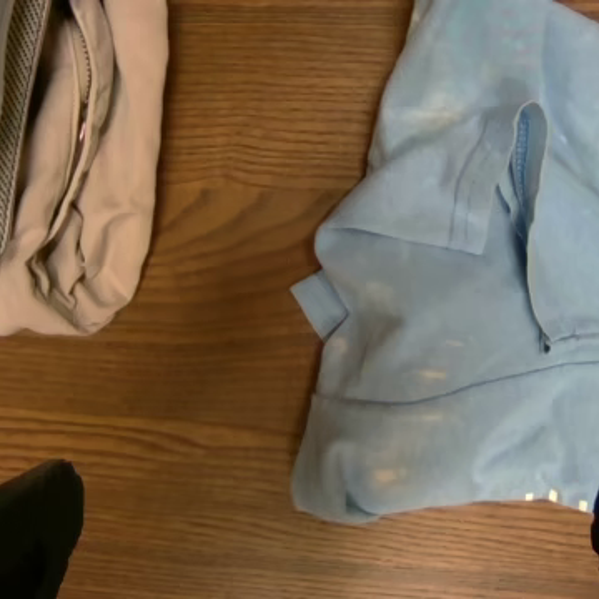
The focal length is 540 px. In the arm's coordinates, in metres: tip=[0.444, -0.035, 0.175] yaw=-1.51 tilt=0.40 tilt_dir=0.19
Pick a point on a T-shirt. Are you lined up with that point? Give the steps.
T-shirt: at (584, 300)
Spot straight below the gripper: (358, 347)
Offset right in the picture ≈ 0.104 m
Offset up in the picture ≈ 0.027 m
Picture right, in the arm's axes = (cos(yaw), sin(yaw)) = (cos(-1.51), sin(-1.51)) = (0.061, -0.998)
Picture up, in the arm's axes = (-sin(yaw), cos(yaw)) = (0.998, 0.061)
Move = offset right · picture right + offset up · picture up = 0.104 · (0.061, -0.998) + 0.027 · (0.998, 0.061) = (0.033, -0.102) m
Goal = tip + move = (0.444, -0.035) + (0.033, -0.102) = (0.477, -0.137) m
Length of the move = √(0.033² + (-0.102)²) = 0.107 m
Lined up (within 0.02 m)? 0.107 ≥ 0.02, so no
